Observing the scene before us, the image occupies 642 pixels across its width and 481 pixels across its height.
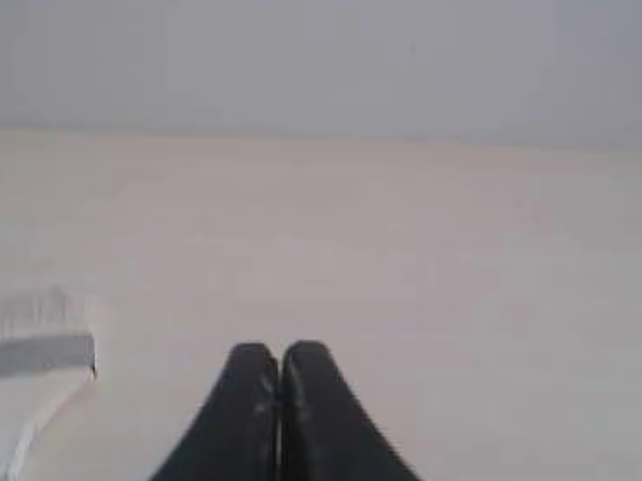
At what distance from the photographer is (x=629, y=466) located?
407mm

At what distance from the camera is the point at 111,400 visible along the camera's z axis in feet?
1.361

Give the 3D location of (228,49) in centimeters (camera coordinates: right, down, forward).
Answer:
(-7.2, -14.9, 65.1)

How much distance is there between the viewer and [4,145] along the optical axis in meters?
0.633

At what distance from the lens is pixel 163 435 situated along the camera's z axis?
0.400m

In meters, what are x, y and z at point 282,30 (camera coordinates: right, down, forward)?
(-0.030, -0.162, 0.642)

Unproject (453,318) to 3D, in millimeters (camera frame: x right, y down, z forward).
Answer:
(74, 43, 491)

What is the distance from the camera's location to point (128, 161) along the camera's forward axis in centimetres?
62.9

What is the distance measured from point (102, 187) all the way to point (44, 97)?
0.134 meters

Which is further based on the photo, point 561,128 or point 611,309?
point 561,128

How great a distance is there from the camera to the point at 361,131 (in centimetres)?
68.9

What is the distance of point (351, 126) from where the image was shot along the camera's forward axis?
68.7 cm

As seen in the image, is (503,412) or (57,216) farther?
(57,216)

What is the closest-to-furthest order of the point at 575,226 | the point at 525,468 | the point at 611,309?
the point at 525,468 → the point at 611,309 → the point at 575,226

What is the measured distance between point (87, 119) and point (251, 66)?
14.4 cm

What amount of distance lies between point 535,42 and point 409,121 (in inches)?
4.44

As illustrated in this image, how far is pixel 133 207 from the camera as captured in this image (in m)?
0.571

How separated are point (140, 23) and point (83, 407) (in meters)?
0.339

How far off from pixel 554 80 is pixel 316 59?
0.186m

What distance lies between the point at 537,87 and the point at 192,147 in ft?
0.900

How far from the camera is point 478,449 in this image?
408 mm

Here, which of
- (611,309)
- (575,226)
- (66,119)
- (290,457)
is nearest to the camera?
(290,457)
